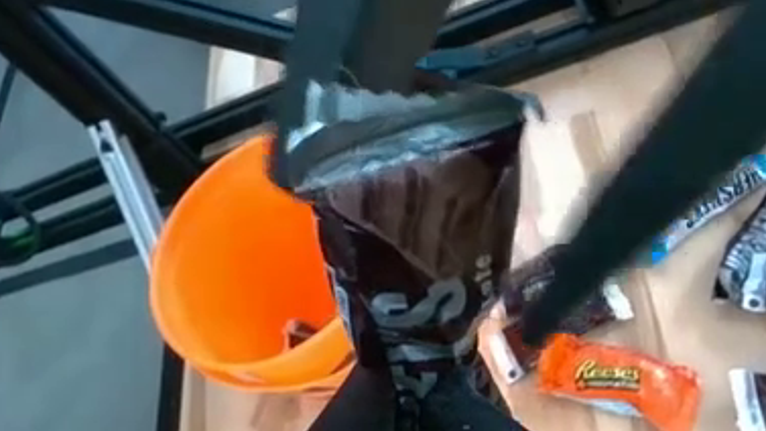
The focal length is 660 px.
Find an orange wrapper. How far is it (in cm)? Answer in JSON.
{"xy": [600, 375], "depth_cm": 33.8}
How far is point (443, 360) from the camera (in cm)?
9.9
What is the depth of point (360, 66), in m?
0.08
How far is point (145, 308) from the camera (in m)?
1.78
